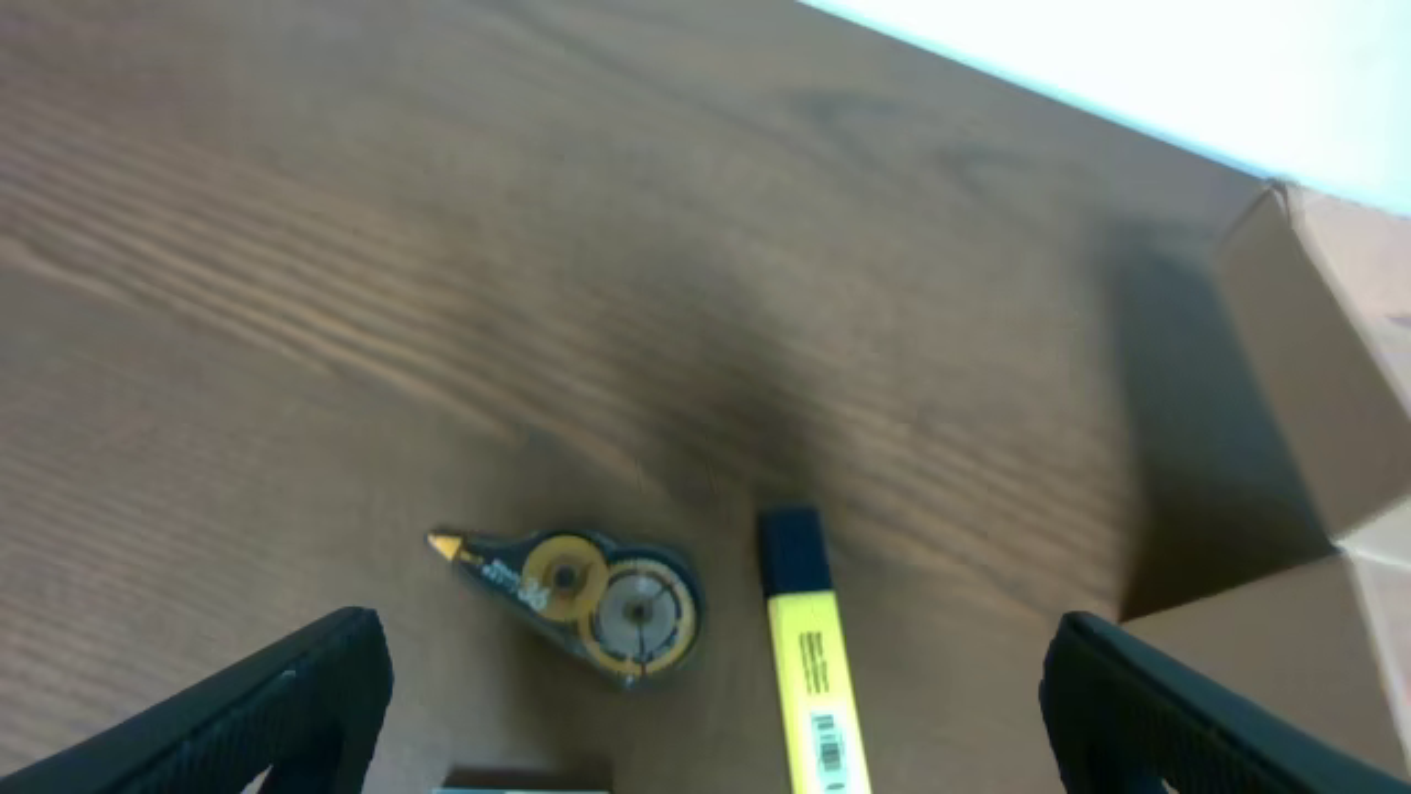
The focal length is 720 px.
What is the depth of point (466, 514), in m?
0.258
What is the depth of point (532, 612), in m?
0.237
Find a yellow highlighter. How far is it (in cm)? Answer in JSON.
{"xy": [805, 627], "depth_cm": 24.8}
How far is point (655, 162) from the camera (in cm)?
36.0
